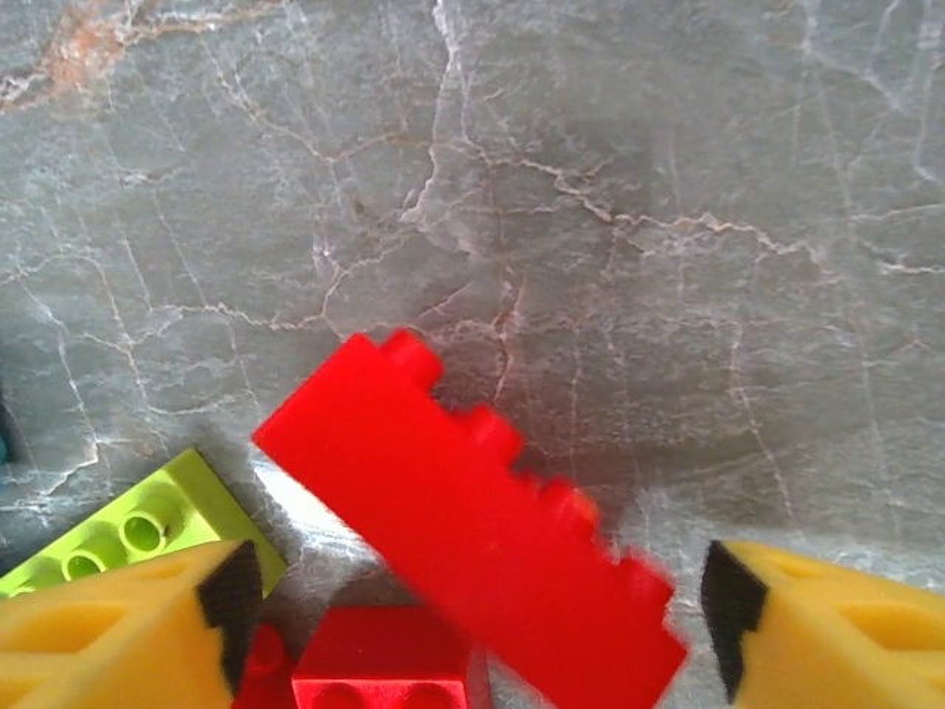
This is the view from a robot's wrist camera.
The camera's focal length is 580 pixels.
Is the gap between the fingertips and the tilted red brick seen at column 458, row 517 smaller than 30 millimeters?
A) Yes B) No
A
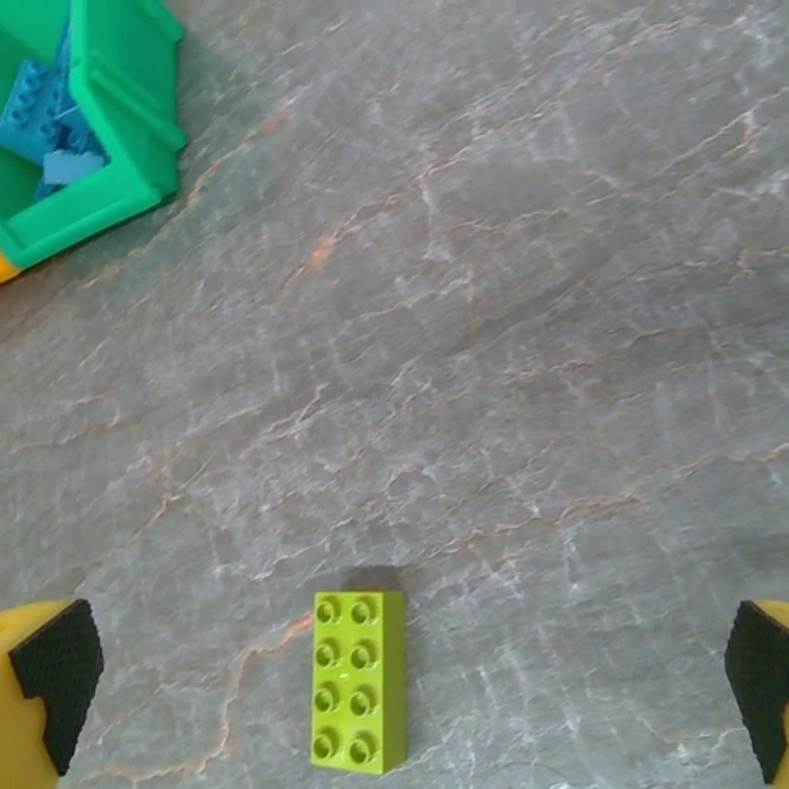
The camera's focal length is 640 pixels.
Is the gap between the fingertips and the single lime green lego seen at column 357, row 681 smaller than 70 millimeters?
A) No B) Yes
A
